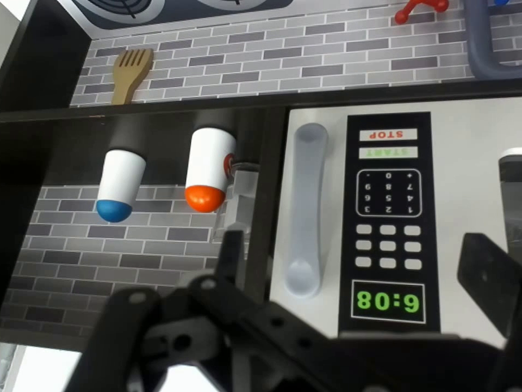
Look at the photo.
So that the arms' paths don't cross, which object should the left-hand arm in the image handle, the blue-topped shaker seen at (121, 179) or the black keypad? The blue-topped shaker.
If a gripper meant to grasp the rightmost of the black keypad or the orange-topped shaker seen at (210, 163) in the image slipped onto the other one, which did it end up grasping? The orange-topped shaker.
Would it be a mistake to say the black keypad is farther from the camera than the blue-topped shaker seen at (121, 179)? Yes.
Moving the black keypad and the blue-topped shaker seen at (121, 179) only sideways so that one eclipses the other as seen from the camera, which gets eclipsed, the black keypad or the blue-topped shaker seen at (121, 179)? The blue-topped shaker.
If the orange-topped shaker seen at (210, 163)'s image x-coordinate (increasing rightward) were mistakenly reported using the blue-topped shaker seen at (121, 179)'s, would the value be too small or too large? Too small.
